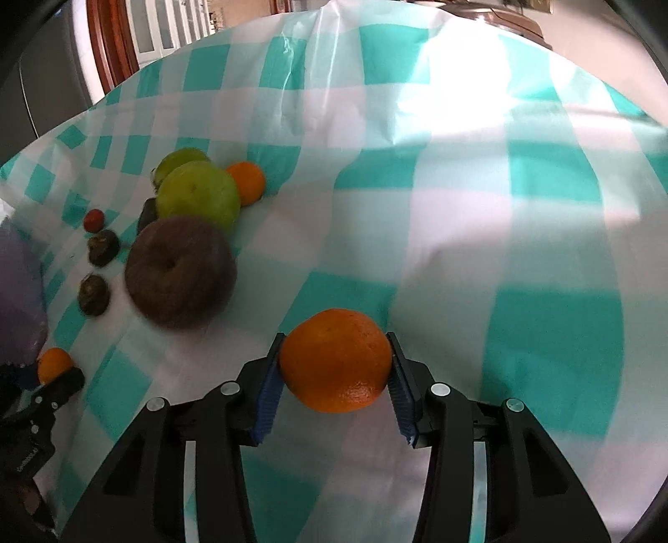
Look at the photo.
How far back from the lens is the spot at pixel (399, 315)? Report lengths in cm. No need to be exact.
=> 12
How far is the spot at pixel (216, 310) from the spot at pixel (372, 204)? Report lengths in cm. No need to be exact.
=> 11
please estimate depth for the spot at pixel (281, 131)
Report lengths in cm. No need to be exact.
=> 21
What's the range from the camera to the spot at pixel (257, 293)? Report lengths in cm. No need to be exact.
=> 15
Camera-to-spot at pixel (372, 204) range? Report lengths in cm. No need to be exact.
=> 15
